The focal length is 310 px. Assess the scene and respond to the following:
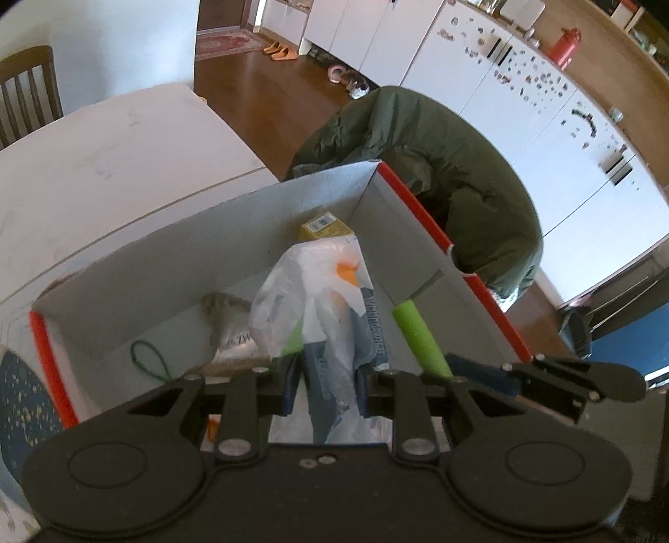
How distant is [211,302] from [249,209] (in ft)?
0.295

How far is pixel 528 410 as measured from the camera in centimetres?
6.8

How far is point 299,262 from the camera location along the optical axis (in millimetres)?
136

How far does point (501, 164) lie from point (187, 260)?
1.765 feet

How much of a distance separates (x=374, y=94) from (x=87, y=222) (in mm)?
561

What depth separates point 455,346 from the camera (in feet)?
0.870

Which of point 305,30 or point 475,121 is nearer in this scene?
point 475,121

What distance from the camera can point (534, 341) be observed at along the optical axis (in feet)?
4.514

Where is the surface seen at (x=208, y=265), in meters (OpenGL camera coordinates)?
(-0.090, 0.015, -0.221)

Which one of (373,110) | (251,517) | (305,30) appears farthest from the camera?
(305,30)

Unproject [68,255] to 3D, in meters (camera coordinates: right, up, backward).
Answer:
(-0.264, 0.029, -0.233)

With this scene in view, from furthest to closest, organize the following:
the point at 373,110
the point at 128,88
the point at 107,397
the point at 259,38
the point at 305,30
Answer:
the point at 259,38 → the point at 305,30 → the point at 128,88 → the point at 373,110 → the point at 107,397

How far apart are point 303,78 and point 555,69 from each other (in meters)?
1.637

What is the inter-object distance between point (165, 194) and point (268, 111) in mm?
1586

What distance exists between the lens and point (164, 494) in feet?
0.137

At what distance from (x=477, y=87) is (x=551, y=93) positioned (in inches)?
16.19

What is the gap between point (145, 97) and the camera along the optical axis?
0.356 metres

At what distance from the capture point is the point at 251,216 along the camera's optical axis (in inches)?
8.21

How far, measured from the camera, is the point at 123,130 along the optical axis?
0.318m

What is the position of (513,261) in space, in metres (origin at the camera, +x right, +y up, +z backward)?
(0.318, 0.040, -0.470)

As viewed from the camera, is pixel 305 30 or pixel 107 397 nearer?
pixel 107 397

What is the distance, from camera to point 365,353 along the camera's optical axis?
12.2 centimetres

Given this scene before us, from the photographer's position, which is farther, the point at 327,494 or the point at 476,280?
the point at 476,280
